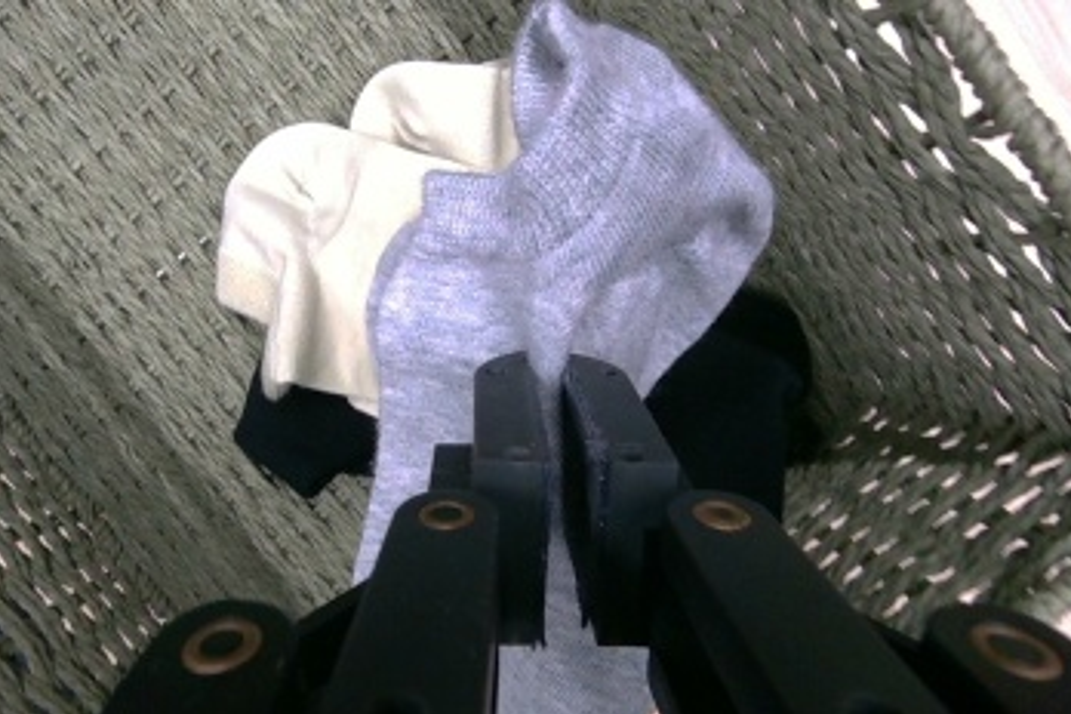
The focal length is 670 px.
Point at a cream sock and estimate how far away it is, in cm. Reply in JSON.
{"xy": [324, 189], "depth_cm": 21.6}
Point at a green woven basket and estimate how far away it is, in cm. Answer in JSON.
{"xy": [47, 127], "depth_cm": 23.1}
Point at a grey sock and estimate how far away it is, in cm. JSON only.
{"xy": [583, 253], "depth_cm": 11.4}
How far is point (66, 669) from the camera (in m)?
0.190
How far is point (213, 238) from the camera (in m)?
0.234
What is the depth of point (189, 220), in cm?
23.3
